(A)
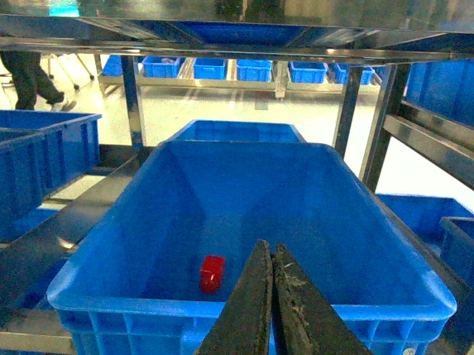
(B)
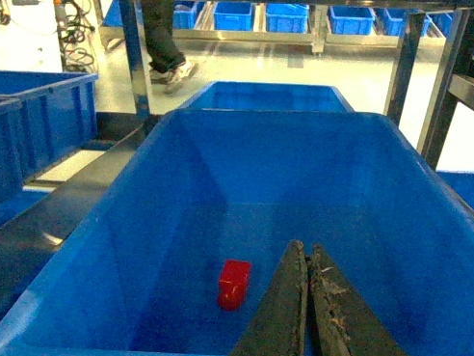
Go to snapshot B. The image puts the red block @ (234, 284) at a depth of 42.6 cm.
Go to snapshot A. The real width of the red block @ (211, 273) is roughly 3.4 cm.
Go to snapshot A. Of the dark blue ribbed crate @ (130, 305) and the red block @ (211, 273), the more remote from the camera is the red block.
